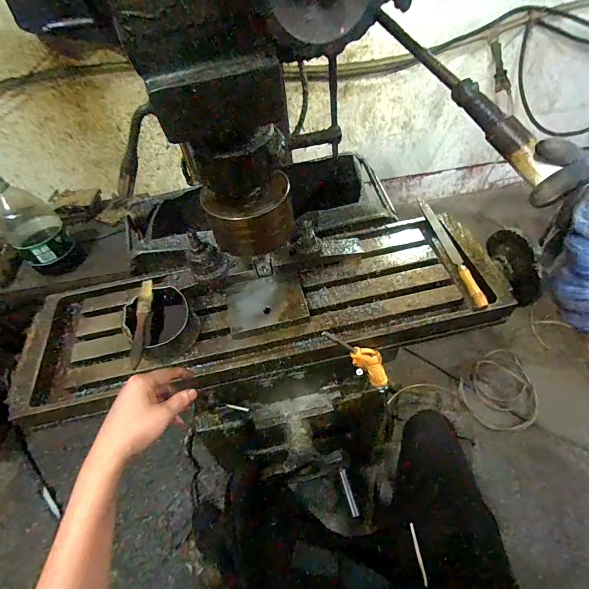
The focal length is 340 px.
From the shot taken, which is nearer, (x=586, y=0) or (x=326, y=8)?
(x=326, y=8)

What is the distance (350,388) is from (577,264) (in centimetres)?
50.2

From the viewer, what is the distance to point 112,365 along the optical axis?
0.548 meters

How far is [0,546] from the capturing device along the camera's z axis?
1268 mm

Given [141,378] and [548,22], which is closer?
[141,378]

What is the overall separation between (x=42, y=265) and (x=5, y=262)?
19.8 cm

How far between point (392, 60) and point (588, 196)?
59.06 inches

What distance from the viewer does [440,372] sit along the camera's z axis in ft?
4.480

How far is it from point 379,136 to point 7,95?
5.099 feet

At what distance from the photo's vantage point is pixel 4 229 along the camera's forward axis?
116.3cm

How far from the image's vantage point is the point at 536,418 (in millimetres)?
1283

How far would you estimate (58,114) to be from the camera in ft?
4.585

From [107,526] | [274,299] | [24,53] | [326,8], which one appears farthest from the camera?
[24,53]

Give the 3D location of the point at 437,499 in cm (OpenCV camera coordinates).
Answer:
(24.7, 35.4, 59.2)

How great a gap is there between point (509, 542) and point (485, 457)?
0.241 meters

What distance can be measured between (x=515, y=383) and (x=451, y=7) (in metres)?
1.492

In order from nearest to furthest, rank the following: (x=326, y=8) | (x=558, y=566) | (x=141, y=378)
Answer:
(x=326, y=8) < (x=141, y=378) < (x=558, y=566)

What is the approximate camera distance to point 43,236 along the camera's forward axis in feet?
4.016

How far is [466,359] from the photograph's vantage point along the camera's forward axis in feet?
4.551

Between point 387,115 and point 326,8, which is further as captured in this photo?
point 387,115

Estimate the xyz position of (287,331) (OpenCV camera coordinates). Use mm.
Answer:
(-12, 60, 548)

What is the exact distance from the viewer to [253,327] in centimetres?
54.7

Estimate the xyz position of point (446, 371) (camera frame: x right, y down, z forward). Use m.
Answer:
(0.608, 0.310, 1.370)
